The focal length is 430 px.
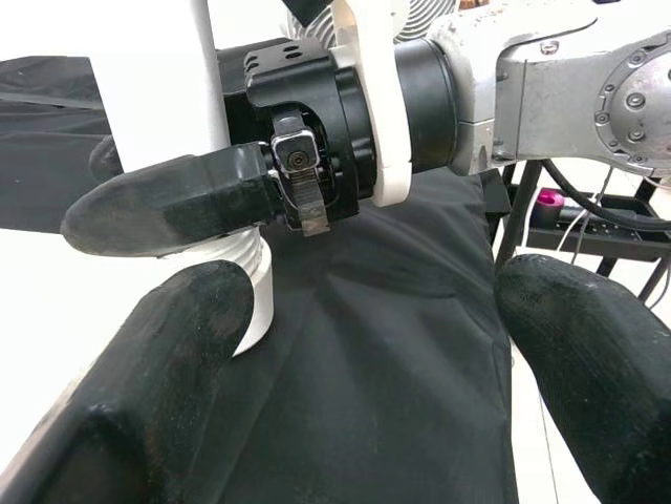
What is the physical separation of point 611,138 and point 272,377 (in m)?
0.158

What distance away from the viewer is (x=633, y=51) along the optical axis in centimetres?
12.8

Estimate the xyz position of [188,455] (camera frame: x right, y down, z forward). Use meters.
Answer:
(-0.025, 0.034, 0.071)

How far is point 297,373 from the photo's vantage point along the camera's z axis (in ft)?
0.622

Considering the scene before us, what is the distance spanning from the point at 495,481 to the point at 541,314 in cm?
10.0

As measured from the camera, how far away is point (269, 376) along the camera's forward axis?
0.616 feet

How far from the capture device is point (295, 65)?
0.127m

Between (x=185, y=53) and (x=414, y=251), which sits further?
(x=414, y=251)

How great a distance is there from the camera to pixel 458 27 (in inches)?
5.24

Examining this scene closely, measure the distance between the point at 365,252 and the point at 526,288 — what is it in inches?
6.99

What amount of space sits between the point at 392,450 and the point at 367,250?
0.420 feet

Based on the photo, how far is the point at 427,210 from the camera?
0.968ft

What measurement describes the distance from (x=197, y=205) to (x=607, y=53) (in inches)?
5.08

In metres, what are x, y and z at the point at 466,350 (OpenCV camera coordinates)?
(0.059, 0.047, 0.201)

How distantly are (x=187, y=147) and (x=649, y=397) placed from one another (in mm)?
122

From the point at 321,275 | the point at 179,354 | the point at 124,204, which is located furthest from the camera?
the point at 321,275

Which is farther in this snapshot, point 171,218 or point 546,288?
point 171,218

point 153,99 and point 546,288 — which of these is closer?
point 546,288

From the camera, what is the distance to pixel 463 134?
0.468ft

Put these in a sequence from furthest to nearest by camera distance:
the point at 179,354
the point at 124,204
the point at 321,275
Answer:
1. the point at 321,275
2. the point at 124,204
3. the point at 179,354

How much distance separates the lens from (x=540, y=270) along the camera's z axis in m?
0.086

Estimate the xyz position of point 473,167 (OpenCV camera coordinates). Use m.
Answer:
(0.046, -0.029, 0.149)

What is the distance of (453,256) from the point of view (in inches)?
10.22
